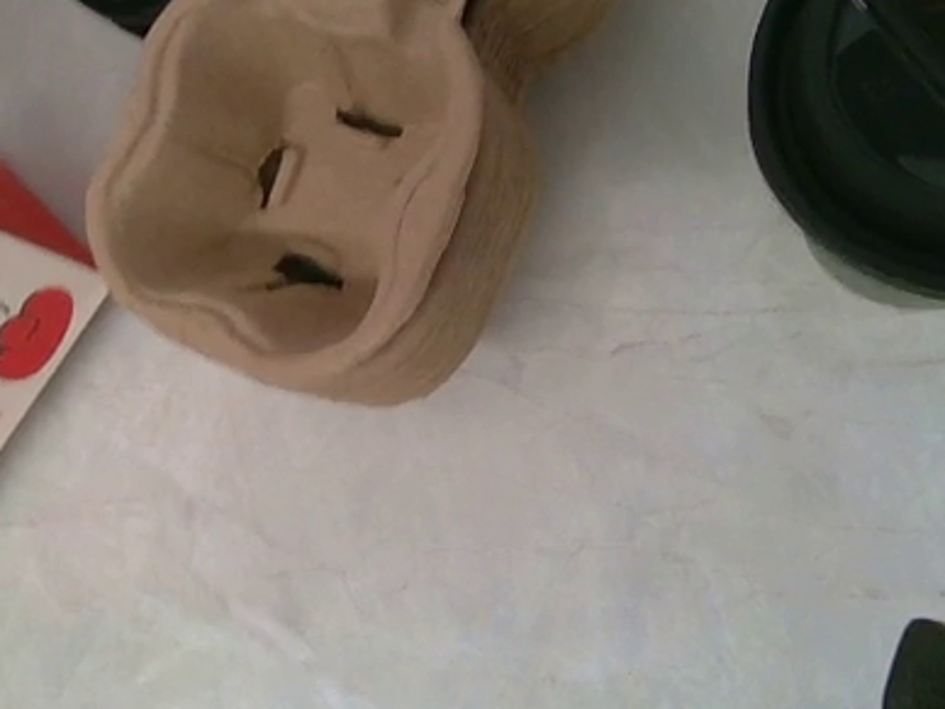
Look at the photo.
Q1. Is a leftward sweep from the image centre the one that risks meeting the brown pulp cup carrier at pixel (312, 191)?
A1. yes

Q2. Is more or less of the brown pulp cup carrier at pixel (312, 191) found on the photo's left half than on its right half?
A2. more

